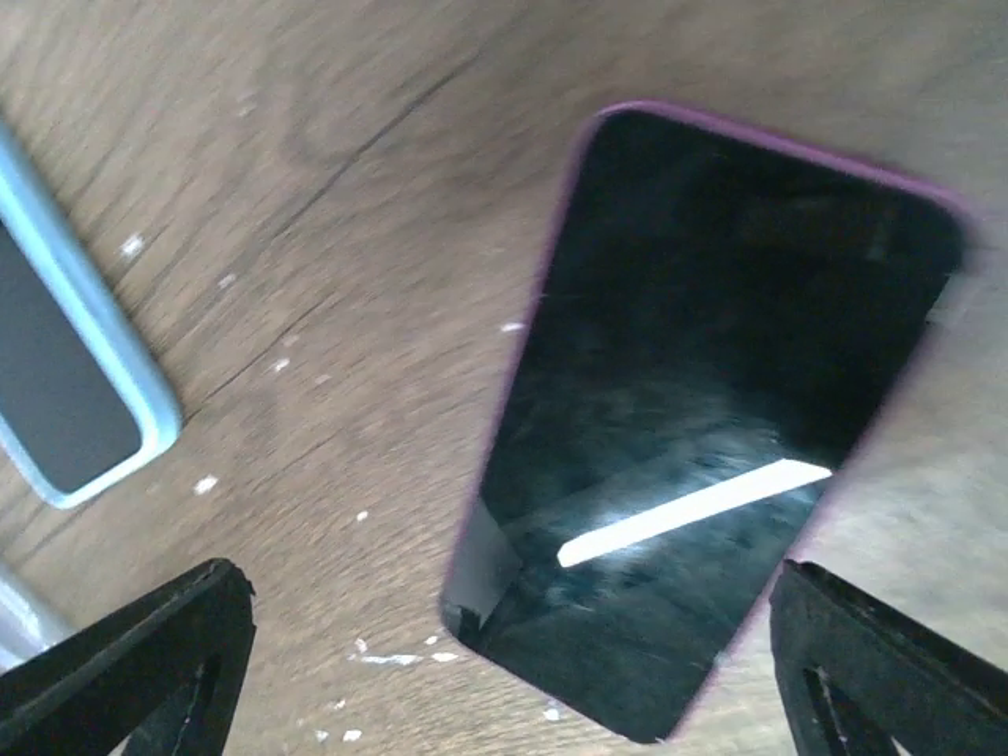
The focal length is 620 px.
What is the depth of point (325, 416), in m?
0.173
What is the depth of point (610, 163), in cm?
12.1
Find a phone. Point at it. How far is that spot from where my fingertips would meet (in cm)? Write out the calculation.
Where the fingertips would meet: at (511, 599), depth ≈ 9.5 cm
Phone: at (744, 282), depth ≈ 12.0 cm
Ahead = object depth - fingertip depth = 12.0 - 9.5 = 2.5 cm
Right of the fingertips ≈ 4.6 cm
Down from the fingertips ≈ -5.3 cm
Straight-line distance = √(ahead² + right² + down²) = √(2.5² + 4.6² + (-5.3)²) = 7.4 cm
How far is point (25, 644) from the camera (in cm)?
29.0
